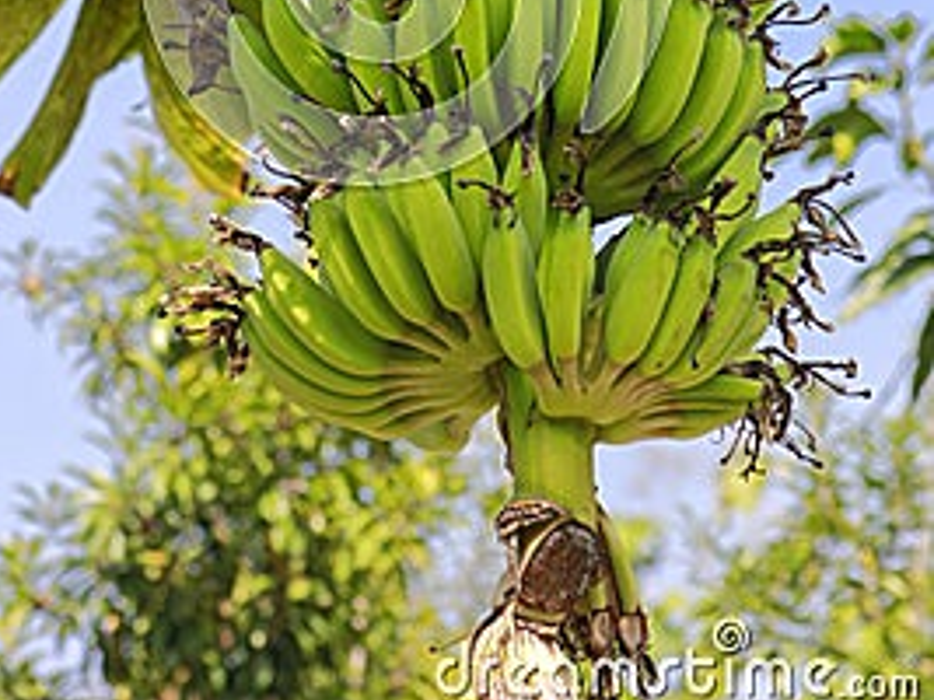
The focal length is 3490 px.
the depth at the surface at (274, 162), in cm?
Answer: Estimated at 201.0 centimeters.
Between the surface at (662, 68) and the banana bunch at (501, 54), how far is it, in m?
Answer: It comes to 0.092 meters.
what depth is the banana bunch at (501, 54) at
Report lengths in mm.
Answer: Close to 1944 millimeters.
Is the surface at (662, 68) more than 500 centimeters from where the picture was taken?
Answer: No
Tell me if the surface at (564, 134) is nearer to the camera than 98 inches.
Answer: Yes
